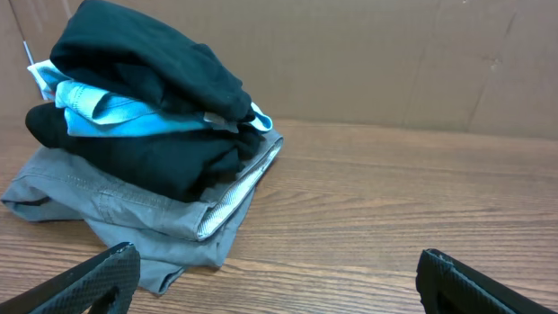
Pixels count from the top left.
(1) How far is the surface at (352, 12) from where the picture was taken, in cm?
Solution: 51.5
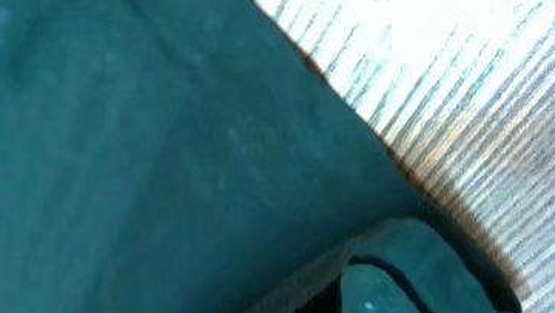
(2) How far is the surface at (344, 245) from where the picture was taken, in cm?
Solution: 18.1
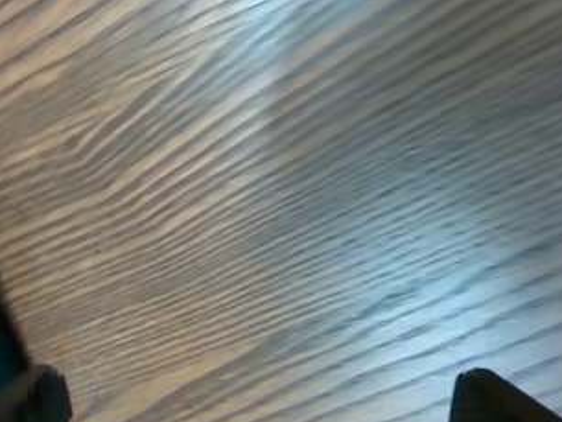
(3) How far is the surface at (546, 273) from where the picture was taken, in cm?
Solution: 17.6
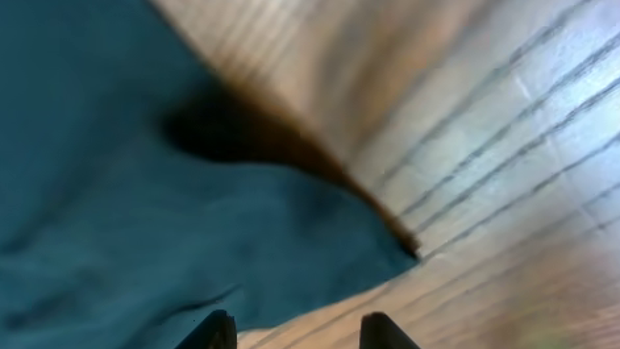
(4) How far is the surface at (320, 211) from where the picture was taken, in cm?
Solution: 12.9
